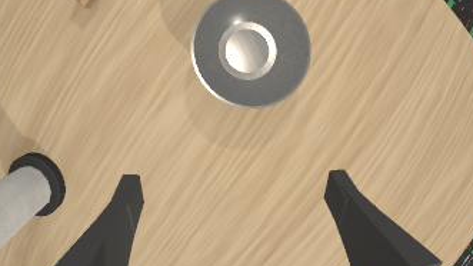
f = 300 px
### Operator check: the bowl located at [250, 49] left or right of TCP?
right

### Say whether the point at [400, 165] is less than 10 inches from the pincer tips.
No.

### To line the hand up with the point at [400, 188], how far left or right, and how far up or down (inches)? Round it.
right 11, down 6

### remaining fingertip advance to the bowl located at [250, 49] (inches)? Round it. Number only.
9

